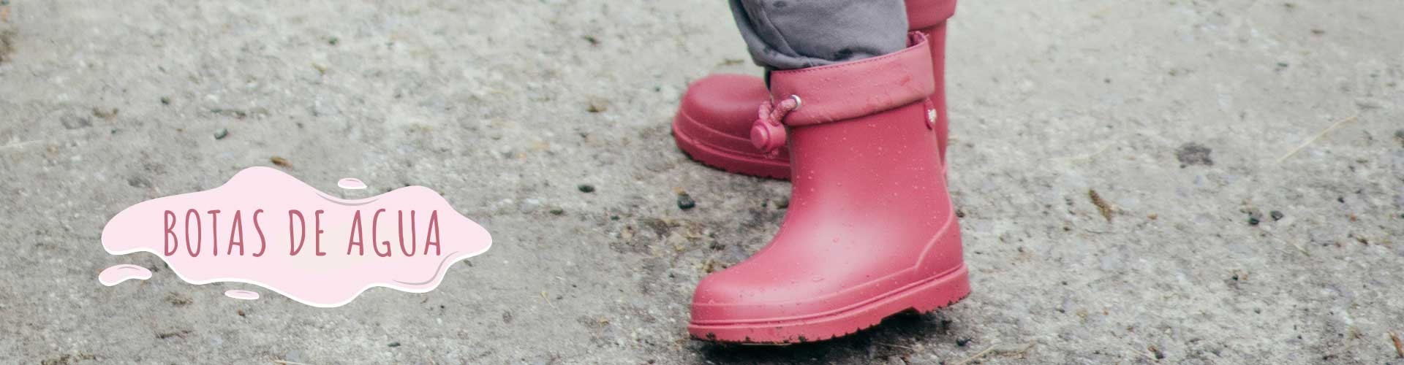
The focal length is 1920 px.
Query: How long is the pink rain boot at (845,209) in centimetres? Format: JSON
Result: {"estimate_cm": 20.1}
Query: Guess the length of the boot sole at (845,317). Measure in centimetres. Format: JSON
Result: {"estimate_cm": 16.5}
